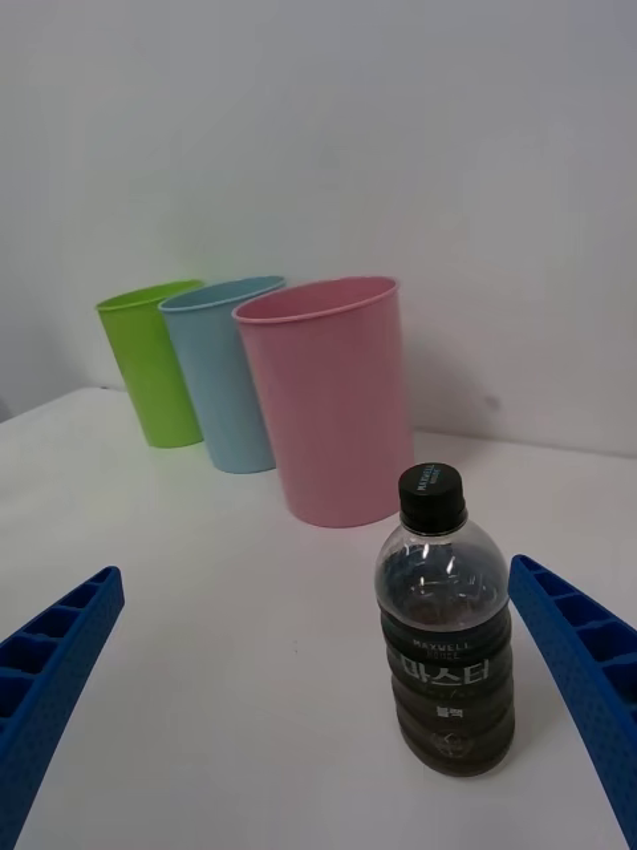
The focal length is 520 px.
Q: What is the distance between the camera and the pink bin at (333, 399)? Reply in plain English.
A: The camera sees the pink bin at (333, 399) at a depth of 0.469 metres.
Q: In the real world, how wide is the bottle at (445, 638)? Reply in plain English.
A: Measured across, the bottle at (445, 638) comes to 0.064 metres.
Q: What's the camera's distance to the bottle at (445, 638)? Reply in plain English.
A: From the viewpoint of this photo, the bottle at (445, 638) is 0.245 metres away.
